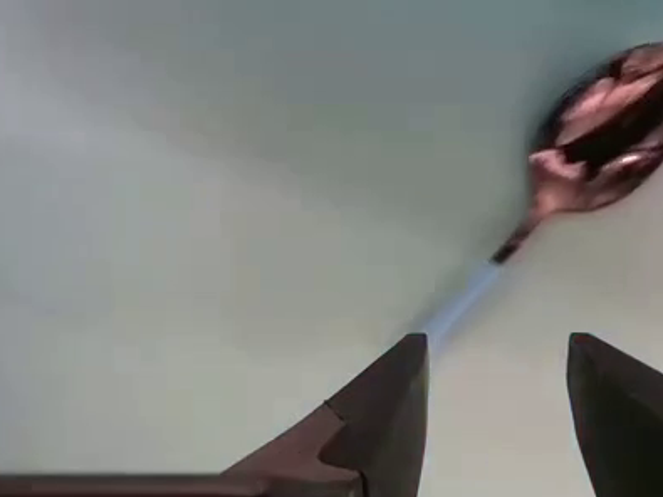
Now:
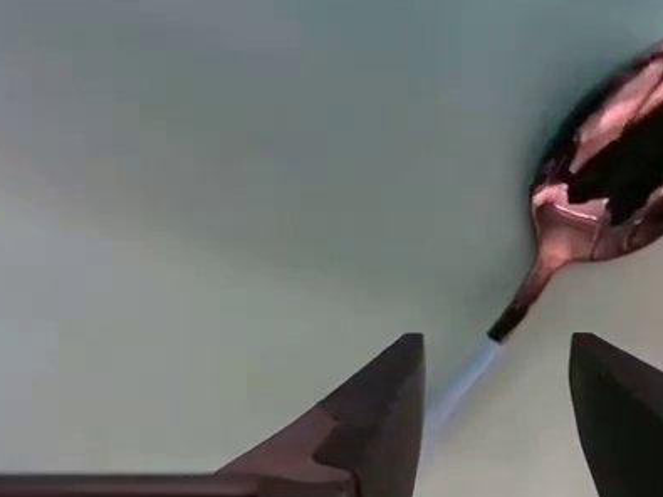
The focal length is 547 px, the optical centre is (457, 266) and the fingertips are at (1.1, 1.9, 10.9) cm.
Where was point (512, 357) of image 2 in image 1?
[508, 279]
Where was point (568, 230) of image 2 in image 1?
[557, 185]
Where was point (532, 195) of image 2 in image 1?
[529, 154]
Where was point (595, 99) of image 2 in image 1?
[579, 88]
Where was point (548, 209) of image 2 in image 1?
[540, 167]
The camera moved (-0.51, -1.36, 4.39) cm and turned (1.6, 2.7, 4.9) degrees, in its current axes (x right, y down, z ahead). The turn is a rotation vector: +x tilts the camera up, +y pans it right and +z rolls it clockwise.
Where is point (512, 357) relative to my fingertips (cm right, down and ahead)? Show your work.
In image 1: (508, 279)
Lens distortion: small
Without the rotation = (508, 279) rotated by (-1.6, -2.7, -4.9) degrees = (484, 291)
Parallax in y = 291 - 357 = -66 px
Pixels from centre = 291 - 266 = 25 px
Depth = (focal length * move down - pixels from centre * move ahead) / parallax = (547 * (-1.36) - 25 * 4.39) / (-66) = (-743.92 - 109.75) / (-66) = -853.67 / (-66) = 12.9 cm
Right of the camera = (x - centre x) * depth / focal length = (512 - 457) * 12.9 / 547 = 1.3 cm
Down from the camera = (y - centre y) * depth / focal length = (357 - 266) * 12.9 / 547 = 2.1 cm
Offset = (right, down, depth) - fingertips = (1.3, 2.1, 12.9) - (1.1, 1.9, 10.9) = (0.2, 0.2, 2.0) cm
Between the fingers? no
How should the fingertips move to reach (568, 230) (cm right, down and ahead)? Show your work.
In image 1: (557, 185)
Lens distortion: small
Without the rotation = (557, 185) rotated by (-1.6, -2.7, -4.9) degrees = (524, 194)
Parallax in x = 524 - 568 = -44 px
Pixels from centre = 524 - 457 = 67 px
Depth = (focal length * move right - pixels from centre * move ahead) / parallax = (547 * (-0.51) - 67 * 4.39) / (-44) = (-278.97 - 294.13) / (-44) = -573.1 / (-44) = 13.0 cm
Right of the camera = (x - centre x) * depth / focal length = (568 - 457) * 13.0 / 547 = 2.6 cm
Down from the camera = (y - centre y) * depth / focal length = (230 - 266) * 13.0 / 547 = -0.9 cm
Offset = (right, down, depth) - fingertips = (2.6, -0.9, 13.0) - (1.1, 1.9, 10.9) = (1.5, -2.8, 2.1) cm
Between the fingers? no
